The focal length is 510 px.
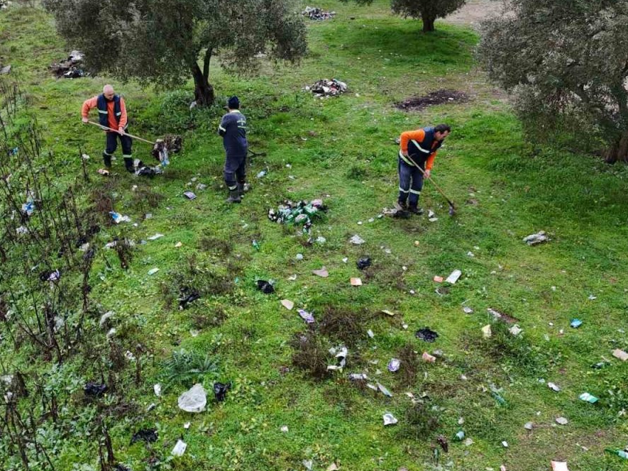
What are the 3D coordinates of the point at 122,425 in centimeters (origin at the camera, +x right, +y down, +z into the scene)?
(-202, 201, 522)

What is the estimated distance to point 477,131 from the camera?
12.0m

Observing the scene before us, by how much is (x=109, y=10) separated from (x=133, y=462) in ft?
30.7

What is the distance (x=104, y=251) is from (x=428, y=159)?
219 inches

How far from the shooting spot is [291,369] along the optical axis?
5930mm

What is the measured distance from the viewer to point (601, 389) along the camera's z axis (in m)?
5.87

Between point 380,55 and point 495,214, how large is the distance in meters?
10.3

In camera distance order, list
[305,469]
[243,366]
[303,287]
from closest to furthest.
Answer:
1. [305,469]
2. [243,366]
3. [303,287]

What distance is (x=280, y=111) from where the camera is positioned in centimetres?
1312

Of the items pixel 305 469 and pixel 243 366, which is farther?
pixel 243 366

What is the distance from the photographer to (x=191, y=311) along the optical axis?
6.71 m

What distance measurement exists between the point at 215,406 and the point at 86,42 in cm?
933

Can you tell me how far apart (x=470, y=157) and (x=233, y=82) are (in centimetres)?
745

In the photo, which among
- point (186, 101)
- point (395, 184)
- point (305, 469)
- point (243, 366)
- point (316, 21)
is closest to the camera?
point (305, 469)

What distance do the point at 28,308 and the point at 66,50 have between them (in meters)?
13.9

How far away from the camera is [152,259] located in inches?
305

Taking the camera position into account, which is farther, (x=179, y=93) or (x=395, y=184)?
(x=179, y=93)

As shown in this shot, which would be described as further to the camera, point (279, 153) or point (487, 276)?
point (279, 153)

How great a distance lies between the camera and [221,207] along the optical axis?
928 cm

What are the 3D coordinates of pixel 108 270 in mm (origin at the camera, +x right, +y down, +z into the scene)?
(-3127, 532, 7505)

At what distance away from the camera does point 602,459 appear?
5.13 m

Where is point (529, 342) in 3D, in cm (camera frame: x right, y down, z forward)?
(267, 133, 647)

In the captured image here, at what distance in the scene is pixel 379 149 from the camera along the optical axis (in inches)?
447
